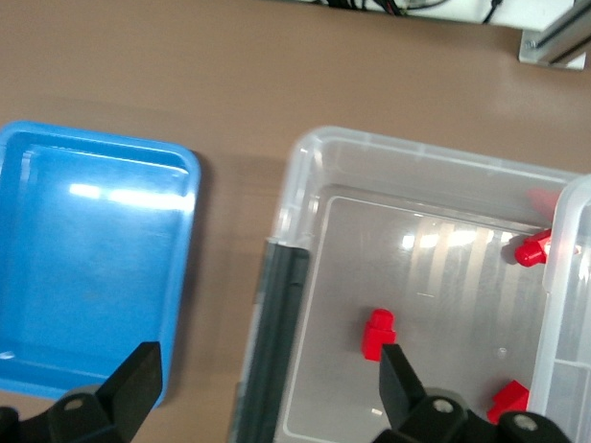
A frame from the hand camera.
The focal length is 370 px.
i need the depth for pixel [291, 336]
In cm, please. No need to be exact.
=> Maybe 30 cm.
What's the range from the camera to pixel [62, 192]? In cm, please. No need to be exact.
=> Looks like 47 cm.
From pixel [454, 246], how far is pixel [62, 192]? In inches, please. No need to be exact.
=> Straight line: 20 in.
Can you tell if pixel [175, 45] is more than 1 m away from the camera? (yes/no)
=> No
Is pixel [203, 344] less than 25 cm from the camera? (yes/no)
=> No
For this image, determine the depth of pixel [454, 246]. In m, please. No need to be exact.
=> It's about 0.46 m away.
